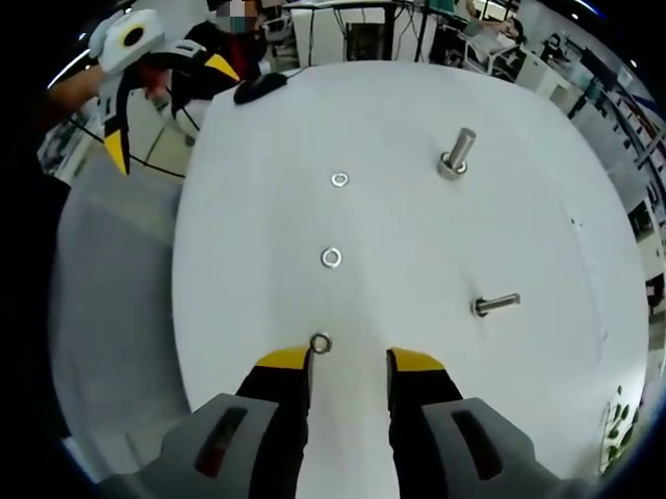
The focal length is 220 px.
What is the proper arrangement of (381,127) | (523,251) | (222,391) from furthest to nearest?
(381,127) > (523,251) > (222,391)

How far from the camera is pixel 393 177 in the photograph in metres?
0.231

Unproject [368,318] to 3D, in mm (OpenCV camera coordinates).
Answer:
(24, 55, 183)

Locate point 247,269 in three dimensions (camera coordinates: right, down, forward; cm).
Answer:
(-9.1, 1.5, 20.1)

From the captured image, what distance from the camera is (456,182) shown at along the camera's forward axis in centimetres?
22.9

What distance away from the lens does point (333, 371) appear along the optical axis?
0.552 feet

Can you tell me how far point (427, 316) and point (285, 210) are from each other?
172 millimetres

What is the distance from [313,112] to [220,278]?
262 millimetres

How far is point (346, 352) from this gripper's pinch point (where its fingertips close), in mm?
52

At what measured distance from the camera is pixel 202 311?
18.8cm

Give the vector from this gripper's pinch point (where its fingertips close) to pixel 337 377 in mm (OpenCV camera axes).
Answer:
(-7, 42, 41)

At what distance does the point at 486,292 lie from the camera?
18.4 cm

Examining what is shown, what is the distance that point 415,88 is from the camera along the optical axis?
0.307 meters

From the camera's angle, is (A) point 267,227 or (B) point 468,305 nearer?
(B) point 468,305

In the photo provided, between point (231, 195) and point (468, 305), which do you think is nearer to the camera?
point (468, 305)

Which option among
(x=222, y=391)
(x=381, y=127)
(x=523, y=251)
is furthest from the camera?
(x=381, y=127)

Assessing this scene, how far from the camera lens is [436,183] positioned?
22.8 cm

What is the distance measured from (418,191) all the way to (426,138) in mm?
99

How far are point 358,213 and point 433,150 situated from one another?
14.4 centimetres

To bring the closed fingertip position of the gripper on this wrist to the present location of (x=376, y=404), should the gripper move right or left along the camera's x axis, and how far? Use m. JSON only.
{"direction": "right", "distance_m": 0.026}

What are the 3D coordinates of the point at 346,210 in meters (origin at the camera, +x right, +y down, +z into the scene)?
(0.005, -0.044, 0.218)

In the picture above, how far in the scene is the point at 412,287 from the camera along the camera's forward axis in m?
0.190

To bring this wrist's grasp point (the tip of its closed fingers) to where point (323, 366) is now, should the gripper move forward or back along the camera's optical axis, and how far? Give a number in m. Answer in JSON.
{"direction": "forward", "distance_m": 0.044}

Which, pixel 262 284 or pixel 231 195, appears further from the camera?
pixel 231 195

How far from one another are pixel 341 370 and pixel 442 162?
0.239 metres

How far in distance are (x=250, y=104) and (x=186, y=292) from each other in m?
0.328

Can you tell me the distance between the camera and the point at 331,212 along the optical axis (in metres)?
0.218
